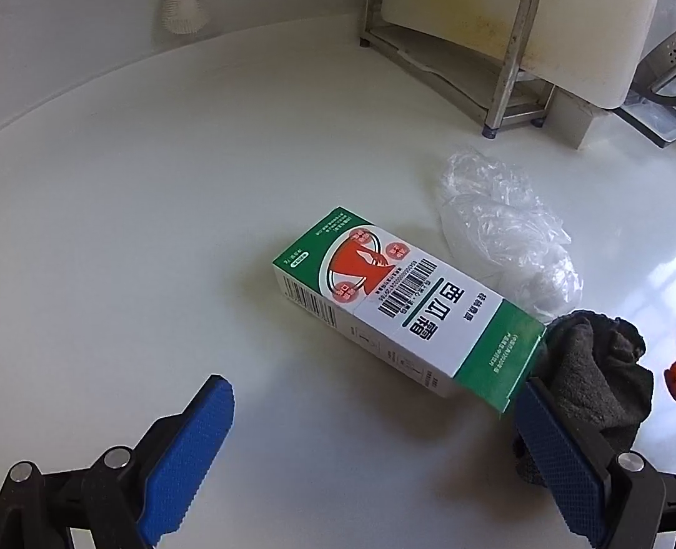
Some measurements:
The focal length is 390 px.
viewer distance to pixel [599, 459] = 64 mm.
depth to pixel [346, 499] = 142 mm.
range offset pixel [490, 153] behind pixel [410, 424] = 116 mm.
